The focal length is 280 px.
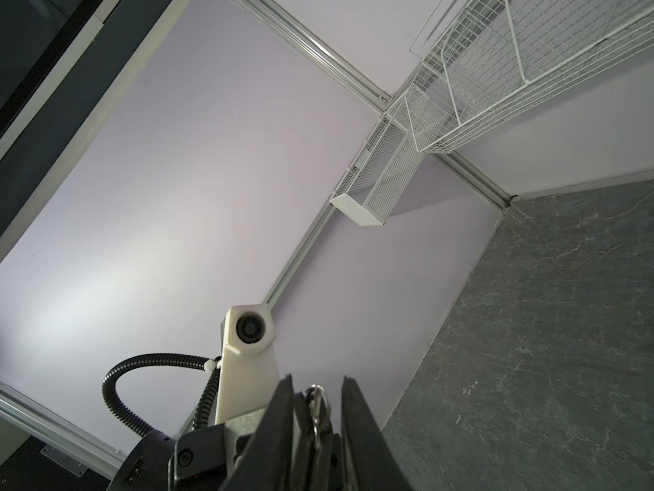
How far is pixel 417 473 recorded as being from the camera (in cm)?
53.0

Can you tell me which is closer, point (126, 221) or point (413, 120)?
point (413, 120)

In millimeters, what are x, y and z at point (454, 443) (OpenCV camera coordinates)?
(221, 323, 501)

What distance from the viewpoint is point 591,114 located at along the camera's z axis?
0.460 m

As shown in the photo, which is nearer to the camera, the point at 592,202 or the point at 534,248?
the point at 592,202

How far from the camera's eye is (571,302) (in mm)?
459

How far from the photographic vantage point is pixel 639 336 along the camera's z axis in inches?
14.36

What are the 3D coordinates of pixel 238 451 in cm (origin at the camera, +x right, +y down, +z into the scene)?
(-4.7, 10.0, 14.5)

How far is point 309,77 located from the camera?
70.0 cm

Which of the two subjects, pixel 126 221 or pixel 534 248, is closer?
pixel 534 248

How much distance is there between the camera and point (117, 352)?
62.4 centimetres

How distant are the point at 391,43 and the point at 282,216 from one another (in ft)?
1.368

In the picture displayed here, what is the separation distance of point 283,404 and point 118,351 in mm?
744

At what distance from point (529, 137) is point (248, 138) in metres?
0.616

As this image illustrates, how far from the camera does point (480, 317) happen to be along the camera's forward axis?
60.3 centimetres

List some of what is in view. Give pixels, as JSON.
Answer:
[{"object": "key ring", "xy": [316, 401]}]

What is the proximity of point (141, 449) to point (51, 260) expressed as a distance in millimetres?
641

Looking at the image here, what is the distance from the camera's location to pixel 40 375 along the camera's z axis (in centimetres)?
60.0
